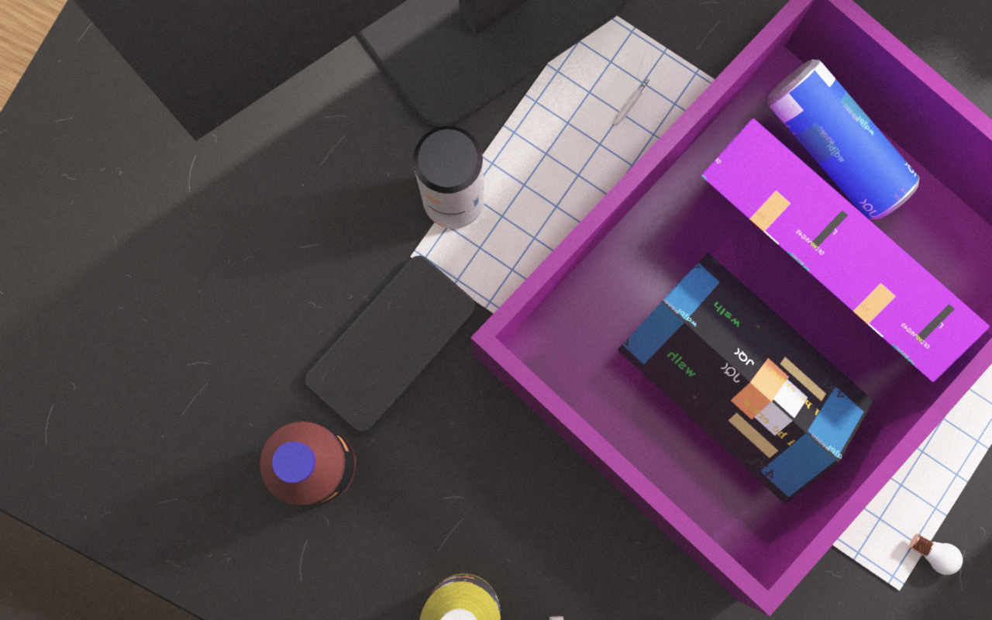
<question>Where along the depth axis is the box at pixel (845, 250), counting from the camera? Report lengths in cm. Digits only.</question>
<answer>88.2</answer>
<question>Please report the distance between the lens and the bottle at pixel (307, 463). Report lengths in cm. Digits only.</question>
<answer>88.8</answer>
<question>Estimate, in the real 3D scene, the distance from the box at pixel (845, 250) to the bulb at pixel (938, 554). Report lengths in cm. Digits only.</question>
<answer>28.3</answer>
